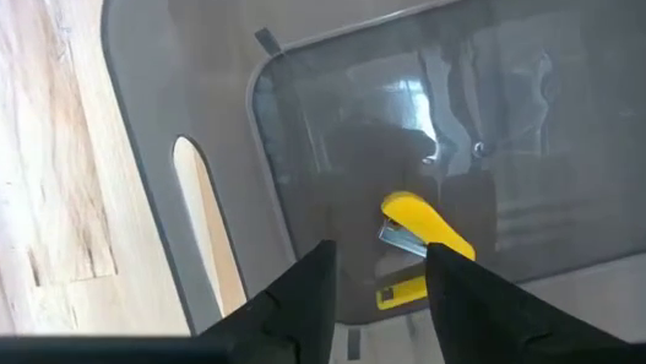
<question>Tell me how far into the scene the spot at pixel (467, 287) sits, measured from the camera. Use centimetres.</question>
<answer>7.6 cm.</answer>
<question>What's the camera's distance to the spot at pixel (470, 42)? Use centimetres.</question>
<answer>15.8 cm.</answer>
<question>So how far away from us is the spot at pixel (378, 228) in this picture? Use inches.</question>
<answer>6.6 in.</answer>
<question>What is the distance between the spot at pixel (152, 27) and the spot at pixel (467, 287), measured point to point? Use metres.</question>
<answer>0.162 m.</answer>
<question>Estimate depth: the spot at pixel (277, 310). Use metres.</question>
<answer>0.067 m.</answer>
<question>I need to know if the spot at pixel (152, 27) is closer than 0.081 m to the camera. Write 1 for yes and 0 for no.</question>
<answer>0</answer>
